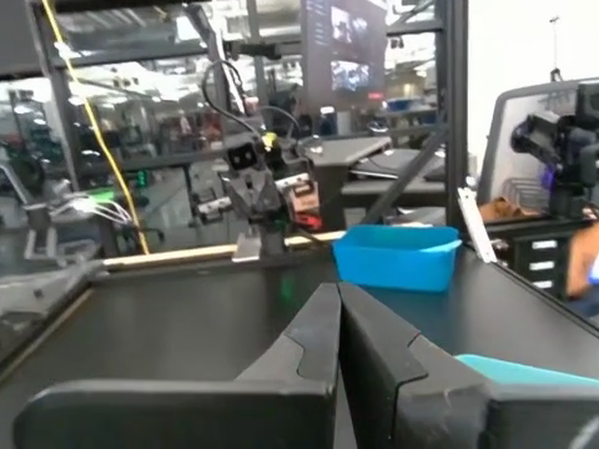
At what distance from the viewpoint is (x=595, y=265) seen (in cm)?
89.6

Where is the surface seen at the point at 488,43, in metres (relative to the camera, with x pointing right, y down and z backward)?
(1.013, -0.974, -2.166)

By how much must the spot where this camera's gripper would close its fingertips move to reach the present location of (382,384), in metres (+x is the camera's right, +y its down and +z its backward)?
(0.004, 0.006, 0.044)

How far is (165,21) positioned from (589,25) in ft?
9.77

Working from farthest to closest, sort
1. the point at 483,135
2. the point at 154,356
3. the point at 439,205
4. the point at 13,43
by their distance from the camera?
1. the point at 13,43
2. the point at 483,135
3. the point at 439,205
4. the point at 154,356

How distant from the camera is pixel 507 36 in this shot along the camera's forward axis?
214.4 centimetres

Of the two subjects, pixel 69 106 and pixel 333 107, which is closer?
pixel 333 107

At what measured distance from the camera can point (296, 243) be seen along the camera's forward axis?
0.84 metres

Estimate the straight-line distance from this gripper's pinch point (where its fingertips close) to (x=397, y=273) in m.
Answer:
0.53

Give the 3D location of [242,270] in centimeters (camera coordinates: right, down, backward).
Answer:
(-10.9, 8.7, -77.2)

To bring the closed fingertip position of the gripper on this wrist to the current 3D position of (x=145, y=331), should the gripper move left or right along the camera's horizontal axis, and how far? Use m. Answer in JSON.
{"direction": "left", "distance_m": 0.232}

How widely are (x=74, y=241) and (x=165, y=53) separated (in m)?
1.74

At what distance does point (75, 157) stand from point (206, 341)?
350.3 cm

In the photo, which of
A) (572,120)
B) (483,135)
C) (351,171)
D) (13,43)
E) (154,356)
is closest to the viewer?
(154,356)

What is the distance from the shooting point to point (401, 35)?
3.21 meters

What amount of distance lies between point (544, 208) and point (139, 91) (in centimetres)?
345.5

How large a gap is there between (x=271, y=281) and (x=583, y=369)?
0.45 metres

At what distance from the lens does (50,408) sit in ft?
0.12

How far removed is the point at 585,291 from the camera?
947mm

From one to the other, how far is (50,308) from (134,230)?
6.264 feet

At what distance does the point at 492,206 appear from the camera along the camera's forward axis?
1.40m

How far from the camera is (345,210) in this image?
113.8cm

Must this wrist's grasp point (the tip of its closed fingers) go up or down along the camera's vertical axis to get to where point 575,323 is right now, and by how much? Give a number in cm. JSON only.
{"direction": "down", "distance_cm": 10.0}

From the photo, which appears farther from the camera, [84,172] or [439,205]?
[84,172]

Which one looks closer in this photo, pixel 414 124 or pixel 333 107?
pixel 333 107

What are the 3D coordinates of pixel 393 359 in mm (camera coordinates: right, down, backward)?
(15, 22, -65)

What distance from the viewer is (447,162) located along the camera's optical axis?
2.533 ft
